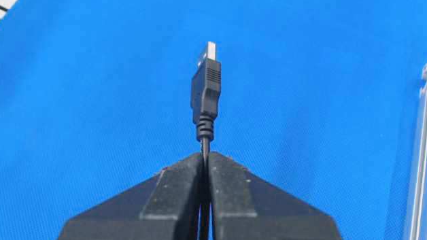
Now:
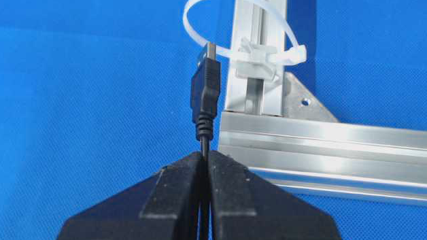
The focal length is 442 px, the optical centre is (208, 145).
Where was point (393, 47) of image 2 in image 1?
out of view
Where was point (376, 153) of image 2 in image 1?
out of view
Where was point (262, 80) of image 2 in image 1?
out of view
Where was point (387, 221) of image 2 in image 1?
out of view
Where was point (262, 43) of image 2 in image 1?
out of view
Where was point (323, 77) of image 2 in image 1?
out of view
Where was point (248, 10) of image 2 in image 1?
out of view
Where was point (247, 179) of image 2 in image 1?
on the gripper
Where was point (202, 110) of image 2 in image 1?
moved
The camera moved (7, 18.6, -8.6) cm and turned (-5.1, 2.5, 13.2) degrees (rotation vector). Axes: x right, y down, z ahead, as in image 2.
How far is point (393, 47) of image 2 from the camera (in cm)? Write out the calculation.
Same point in image 1: out of view, so can't triangulate
Depth ≈ 27.0 cm
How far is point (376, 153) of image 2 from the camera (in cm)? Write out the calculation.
Same point in image 1: out of view, so can't triangulate
Depth ≈ 21.4 cm
